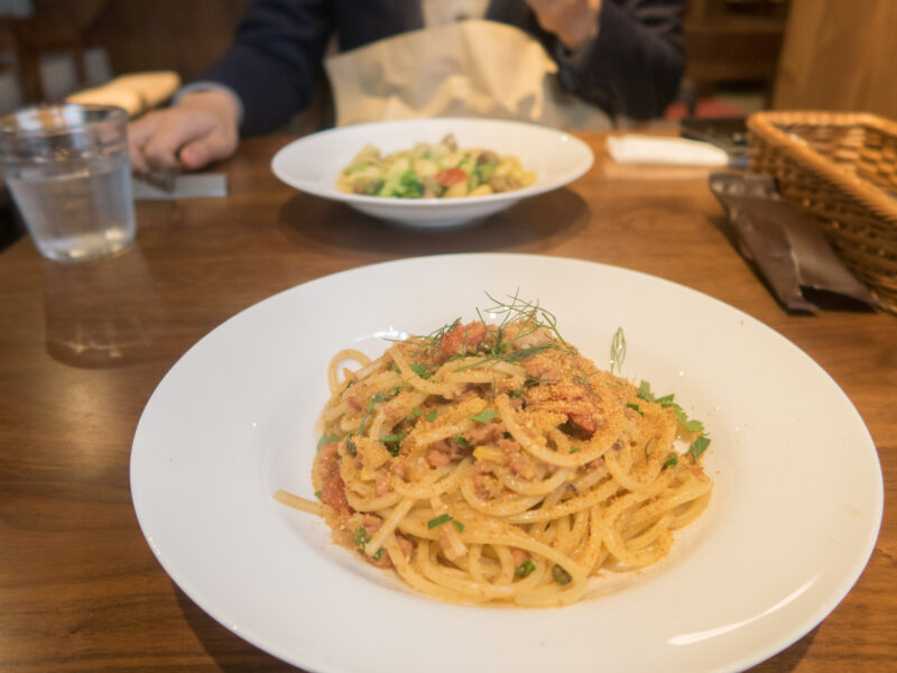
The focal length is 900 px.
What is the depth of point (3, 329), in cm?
56.0
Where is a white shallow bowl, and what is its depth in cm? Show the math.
Position in the image: (397, 136)
Opposite edges: (271, 167), (592, 160)
Size in the image = √((592 - 271)² + (167 - 160)²) = 321 px
True size ≈ 26.8 cm
Distance from the camera = focal length × true size / size in the image = 900 × 26.8 / 321 = 75.1 cm
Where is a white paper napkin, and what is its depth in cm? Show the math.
Position in the image: (665, 150)
Opposite edges: (608, 146), (728, 156)
Size in the image = √((728 - 608)² + (156 - 146)²) = 120 px
True size ≈ 10.6 cm
Distance from the camera = focal length × true size / size in the image = 900 × 10.6 / 120 = 79.5 cm
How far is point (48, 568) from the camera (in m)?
0.41
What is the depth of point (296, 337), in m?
0.51
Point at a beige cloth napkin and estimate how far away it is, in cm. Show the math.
Position in the image: (455, 79)
Opposite edges: (327, 72), (606, 114)
Size in the image = √((606 - 327)² + (114 - 72)²) = 282 px
True size ≈ 31.9 cm
Distance from the camera = focal length × true size / size in the image = 900 × 31.9 / 282 = 101.8 cm
